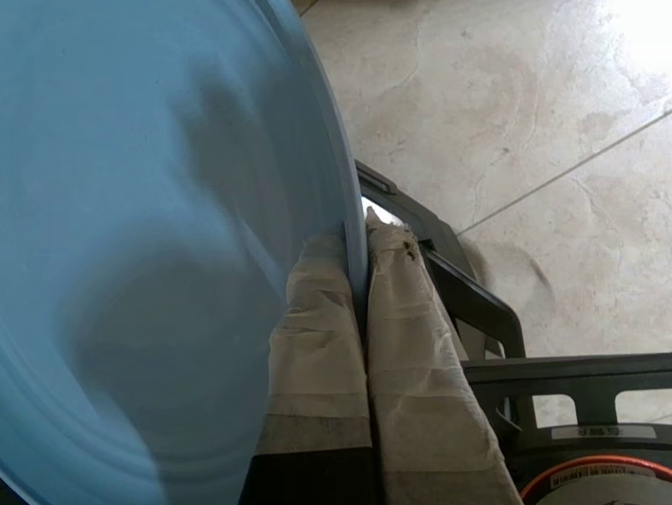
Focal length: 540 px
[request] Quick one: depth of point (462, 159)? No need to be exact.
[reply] Around 26 in
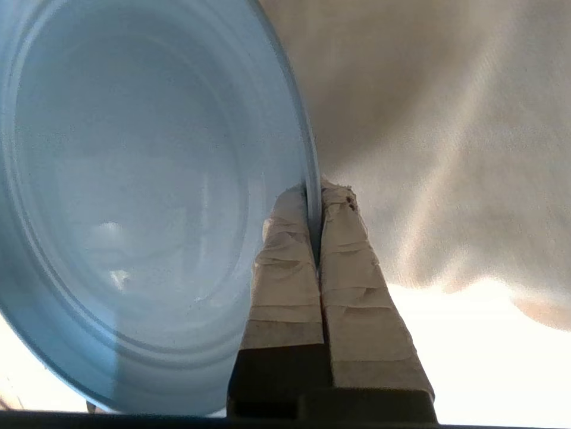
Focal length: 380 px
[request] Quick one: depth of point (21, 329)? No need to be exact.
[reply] Around 7 in
